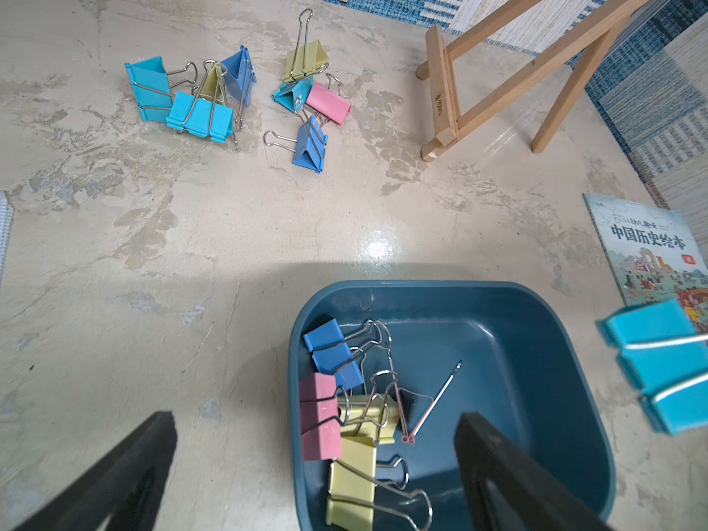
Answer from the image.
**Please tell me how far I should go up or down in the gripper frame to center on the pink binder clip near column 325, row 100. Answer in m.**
Up: 0.084 m.

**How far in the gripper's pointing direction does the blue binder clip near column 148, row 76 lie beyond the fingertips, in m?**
0.229 m.

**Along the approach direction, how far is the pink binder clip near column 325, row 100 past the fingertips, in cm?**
31.8 cm.

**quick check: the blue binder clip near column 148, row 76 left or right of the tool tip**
Left.

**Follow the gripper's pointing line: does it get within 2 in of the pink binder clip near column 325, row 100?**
Nope.

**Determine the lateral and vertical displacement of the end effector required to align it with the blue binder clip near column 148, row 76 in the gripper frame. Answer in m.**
Left: 0.145 m, up: 0.103 m.

